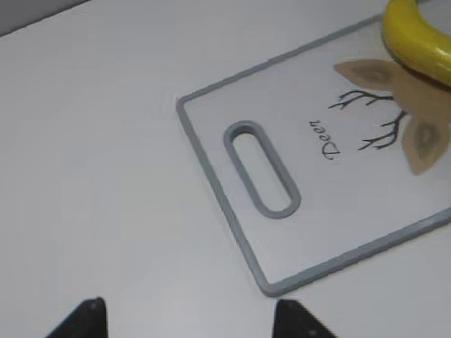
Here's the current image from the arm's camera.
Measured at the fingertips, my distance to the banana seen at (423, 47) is 16in.
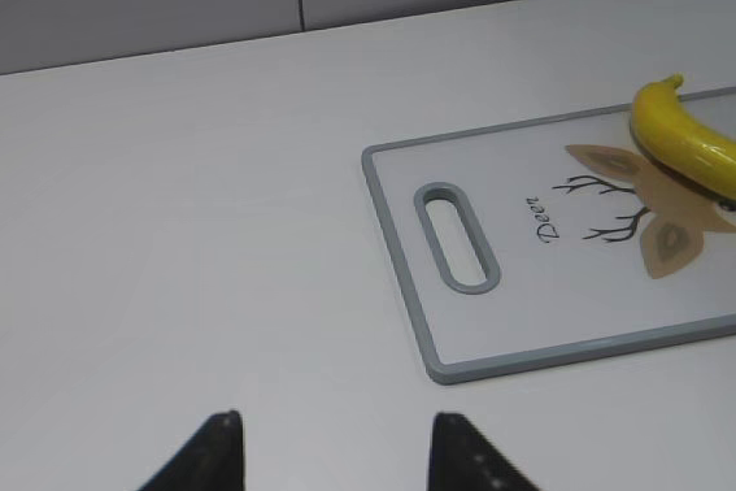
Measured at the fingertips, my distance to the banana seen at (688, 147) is 17in.
